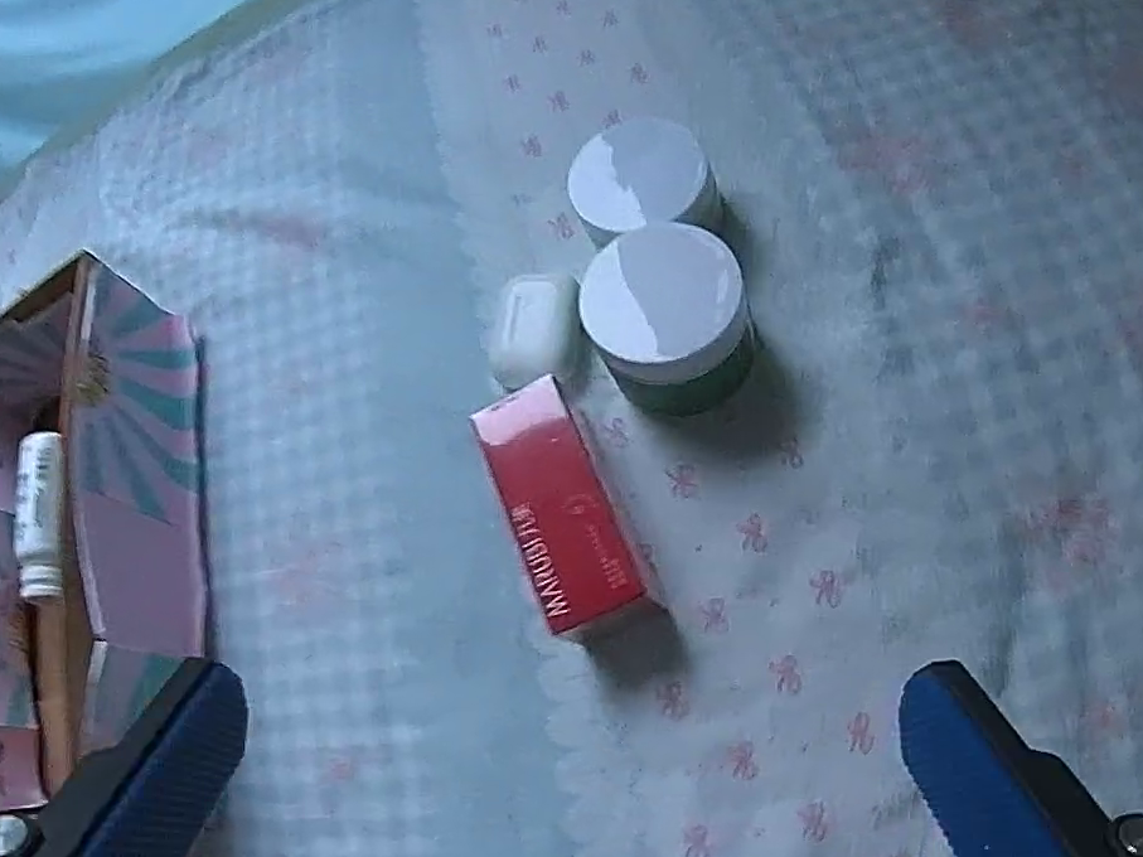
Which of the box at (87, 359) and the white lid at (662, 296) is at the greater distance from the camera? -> box
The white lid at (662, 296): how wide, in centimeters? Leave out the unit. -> 6.6
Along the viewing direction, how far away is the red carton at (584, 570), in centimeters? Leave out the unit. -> 29.0
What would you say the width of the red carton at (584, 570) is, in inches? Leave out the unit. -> 1.6
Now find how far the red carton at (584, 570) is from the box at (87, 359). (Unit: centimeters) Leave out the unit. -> 28.7
